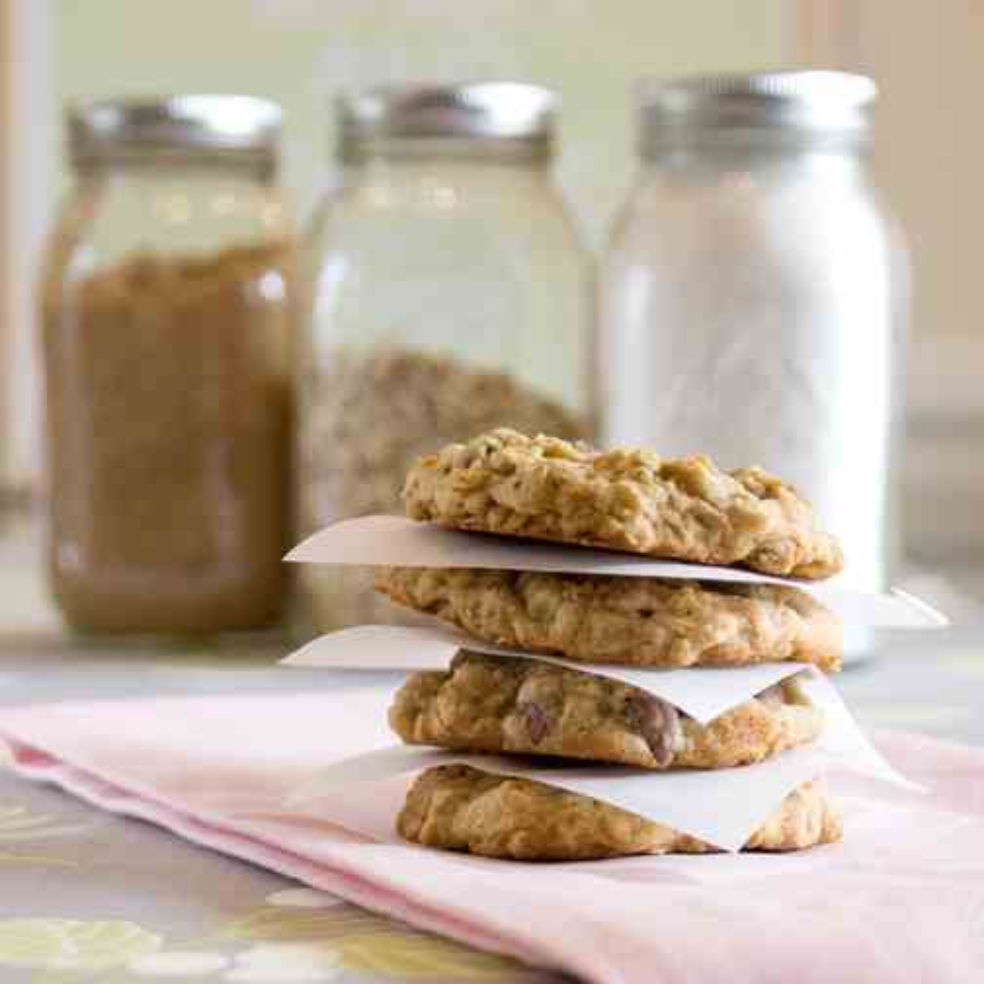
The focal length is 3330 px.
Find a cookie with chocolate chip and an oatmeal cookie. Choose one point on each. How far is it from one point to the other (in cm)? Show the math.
Cookie with chocolate chip: at (576, 820), depth ≈ 66.4 cm
Oatmeal cookie: at (623, 615), depth ≈ 66.8 cm
Gap in the image plane ≈ 4.2 cm
Depth gap = 66.8 − 66.4 = 0.4 cm
Total distance = √(gap in the image plane² + depth gap²) = √(4.2² + 0.4²) = 4.2 cm
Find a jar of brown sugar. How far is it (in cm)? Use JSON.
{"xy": [170, 369], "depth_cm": 108.1}
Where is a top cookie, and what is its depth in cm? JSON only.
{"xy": [623, 502], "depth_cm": 66.2}
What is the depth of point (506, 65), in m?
1.501
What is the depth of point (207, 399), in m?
1.088
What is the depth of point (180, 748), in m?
0.780
